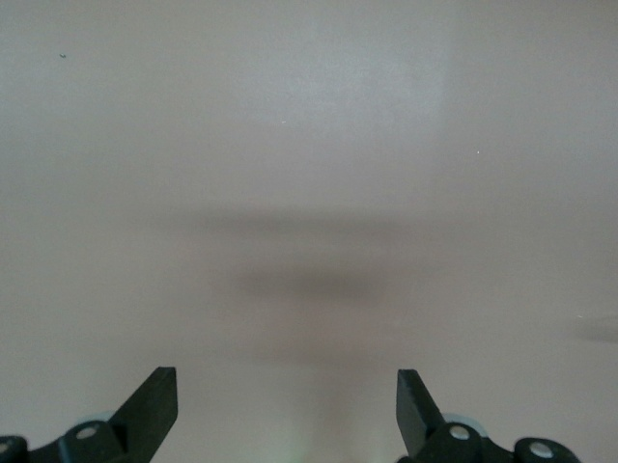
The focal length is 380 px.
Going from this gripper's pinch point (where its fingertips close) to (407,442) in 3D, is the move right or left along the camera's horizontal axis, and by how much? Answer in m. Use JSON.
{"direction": "right", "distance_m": 0.047}

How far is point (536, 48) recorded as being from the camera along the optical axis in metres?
0.487

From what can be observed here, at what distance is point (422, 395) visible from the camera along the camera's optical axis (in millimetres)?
124

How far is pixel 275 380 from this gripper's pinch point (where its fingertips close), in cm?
49.2

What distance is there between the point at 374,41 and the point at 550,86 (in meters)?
0.245

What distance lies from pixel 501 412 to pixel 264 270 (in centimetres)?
46.2

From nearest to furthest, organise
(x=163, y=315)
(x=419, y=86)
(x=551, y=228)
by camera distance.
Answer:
(x=419, y=86) < (x=551, y=228) < (x=163, y=315)

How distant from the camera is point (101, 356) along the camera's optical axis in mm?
619

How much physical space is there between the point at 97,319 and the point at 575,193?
29.71 inches

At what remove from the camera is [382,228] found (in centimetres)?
55.2

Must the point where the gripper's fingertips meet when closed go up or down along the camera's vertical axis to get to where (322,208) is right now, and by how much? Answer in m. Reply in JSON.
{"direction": "up", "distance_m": 0.101}

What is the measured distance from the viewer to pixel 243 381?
2.040 ft

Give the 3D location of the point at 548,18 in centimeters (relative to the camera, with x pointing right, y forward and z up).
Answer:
(30.5, 47.8, 27.9)

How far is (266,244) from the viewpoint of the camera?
22.16 inches

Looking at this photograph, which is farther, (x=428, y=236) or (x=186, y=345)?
(x=186, y=345)

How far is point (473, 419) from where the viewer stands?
0.625 metres

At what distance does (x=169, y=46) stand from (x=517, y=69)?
1.530 ft

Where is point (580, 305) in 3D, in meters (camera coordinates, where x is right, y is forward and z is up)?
(0.414, 0.571, -0.107)

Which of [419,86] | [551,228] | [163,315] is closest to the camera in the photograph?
[419,86]

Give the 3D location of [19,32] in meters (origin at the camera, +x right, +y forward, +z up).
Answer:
(-0.393, 0.501, 0.274)

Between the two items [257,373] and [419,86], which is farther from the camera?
[257,373]

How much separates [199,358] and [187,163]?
316 millimetres

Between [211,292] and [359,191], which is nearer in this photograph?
[359,191]

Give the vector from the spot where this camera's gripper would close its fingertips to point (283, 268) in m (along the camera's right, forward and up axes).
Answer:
(-0.033, 0.407, 0.012)

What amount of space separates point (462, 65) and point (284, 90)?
240mm

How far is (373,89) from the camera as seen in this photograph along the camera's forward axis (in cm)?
50.5

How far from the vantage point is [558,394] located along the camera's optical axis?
1.999 ft
